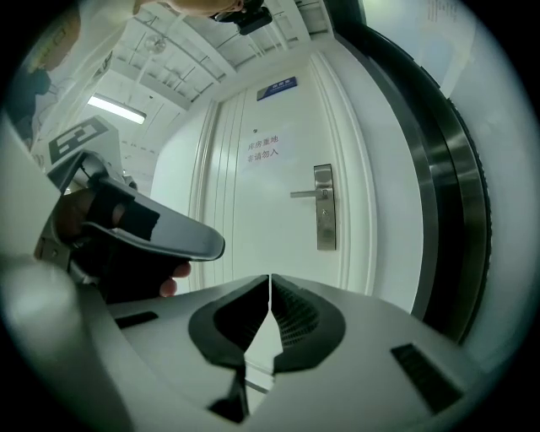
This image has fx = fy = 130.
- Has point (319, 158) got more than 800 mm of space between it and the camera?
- no
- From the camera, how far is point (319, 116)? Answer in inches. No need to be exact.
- 19 in from the camera.
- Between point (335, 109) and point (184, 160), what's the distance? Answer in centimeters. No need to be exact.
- My estimate is 123 cm.
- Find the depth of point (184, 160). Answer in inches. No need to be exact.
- It's roughly 39 in from the lens.
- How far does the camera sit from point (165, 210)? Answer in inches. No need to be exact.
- 3 in, roughly.
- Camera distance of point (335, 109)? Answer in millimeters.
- Estimated at 416 mm.
